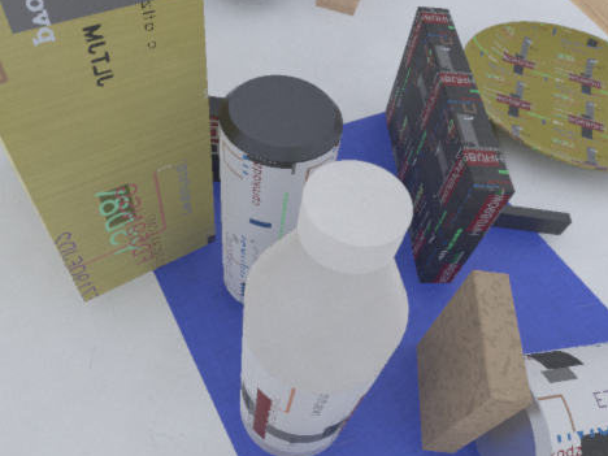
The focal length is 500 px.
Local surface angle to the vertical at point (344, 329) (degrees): 25
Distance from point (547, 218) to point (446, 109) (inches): 4.9
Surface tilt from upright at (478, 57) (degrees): 64
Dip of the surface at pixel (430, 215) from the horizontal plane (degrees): 90
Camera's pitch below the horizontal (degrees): 52
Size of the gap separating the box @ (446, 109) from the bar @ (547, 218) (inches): 1.3
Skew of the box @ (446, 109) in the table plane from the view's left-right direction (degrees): 87
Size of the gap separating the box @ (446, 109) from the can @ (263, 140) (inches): 2.9
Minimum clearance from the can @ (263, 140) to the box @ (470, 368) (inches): 3.0
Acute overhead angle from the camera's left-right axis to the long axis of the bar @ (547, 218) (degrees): 4
